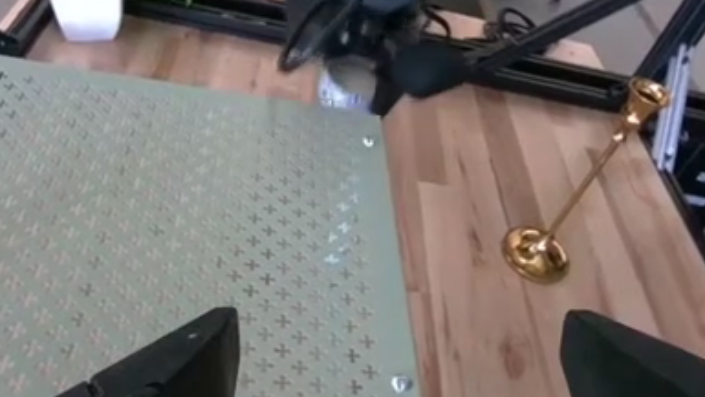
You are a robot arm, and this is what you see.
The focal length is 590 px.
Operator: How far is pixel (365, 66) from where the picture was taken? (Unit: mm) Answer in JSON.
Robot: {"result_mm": 516}
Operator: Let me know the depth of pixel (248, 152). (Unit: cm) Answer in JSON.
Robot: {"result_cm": 35.5}
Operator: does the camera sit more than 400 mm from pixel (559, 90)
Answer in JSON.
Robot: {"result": true}
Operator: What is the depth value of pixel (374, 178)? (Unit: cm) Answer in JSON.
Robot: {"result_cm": 36.5}
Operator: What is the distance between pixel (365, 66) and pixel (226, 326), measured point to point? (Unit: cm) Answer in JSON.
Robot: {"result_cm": 44.2}
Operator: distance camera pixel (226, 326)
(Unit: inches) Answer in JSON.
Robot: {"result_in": 3.7}
